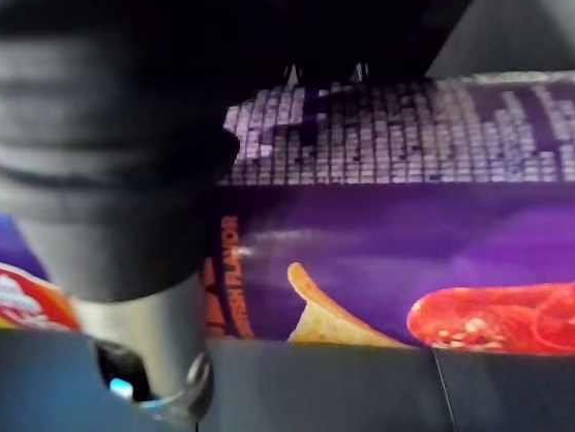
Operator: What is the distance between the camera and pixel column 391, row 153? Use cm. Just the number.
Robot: 7.2
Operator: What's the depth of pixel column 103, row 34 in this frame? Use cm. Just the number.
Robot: 3.8
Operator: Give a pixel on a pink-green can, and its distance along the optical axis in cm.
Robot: Not visible.
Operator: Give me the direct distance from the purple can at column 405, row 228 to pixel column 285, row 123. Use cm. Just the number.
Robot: 3.7
